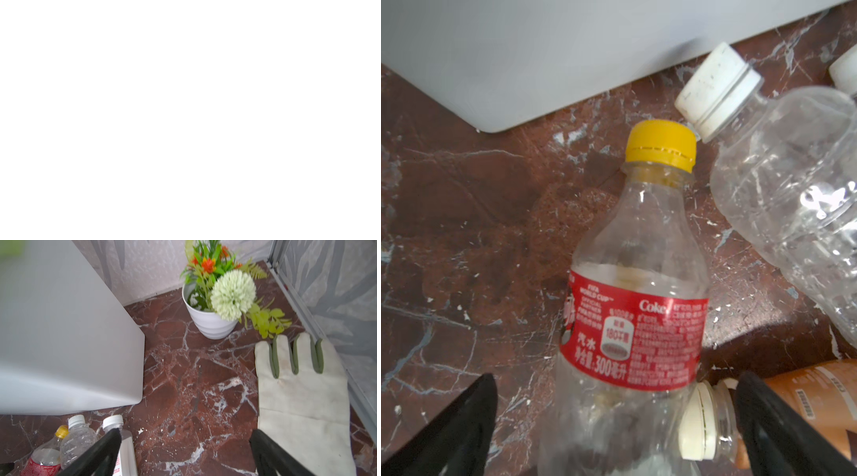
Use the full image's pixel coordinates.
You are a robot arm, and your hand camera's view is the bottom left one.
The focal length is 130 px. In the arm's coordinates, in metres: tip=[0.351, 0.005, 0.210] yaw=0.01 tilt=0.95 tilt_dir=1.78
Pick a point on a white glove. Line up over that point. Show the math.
White glove: pixel (301, 393)
Going straight down, the gripper lands at: (208, 431)
Offset right in the picture: about 0.175 m
Offset up in the picture: about 0.057 m
Picture right, in the arm's axes = (cos(yaw), sin(yaw)) = (cos(0.01), sin(0.01)) = (1.000, 0.010)
Picture up, in the arm's axes = (-sin(yaw), cos(yaw)) = (-0.010, 1.000)
Move = offset right * picture right + offset up * picture up = 0.175 * (1.000, 0.010) + 0.057 * (-0.010, 1.000) = (0.174, 0.059) m
Goal = tip + move = (0.351, 0.005) + (0.174, 0.059) = (0.525, 0.064) m
Distance to move = sqrt(0.174^2 + 0.059^2) = 0.184 m
Already lined up (within 0.02 m)? 0.184 >= 0.02, so no
